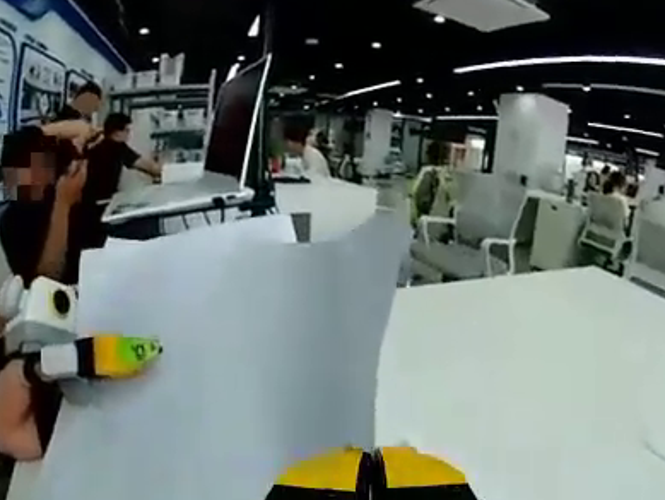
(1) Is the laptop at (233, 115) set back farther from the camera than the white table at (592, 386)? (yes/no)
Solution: yes
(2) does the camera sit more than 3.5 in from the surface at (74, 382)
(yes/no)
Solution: yes
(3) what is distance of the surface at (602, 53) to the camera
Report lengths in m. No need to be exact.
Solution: 2.71 m
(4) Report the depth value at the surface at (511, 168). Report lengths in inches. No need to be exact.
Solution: 201 in
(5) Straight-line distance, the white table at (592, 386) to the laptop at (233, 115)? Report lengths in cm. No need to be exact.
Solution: 77 cm
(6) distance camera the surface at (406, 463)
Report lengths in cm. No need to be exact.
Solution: 9 cm
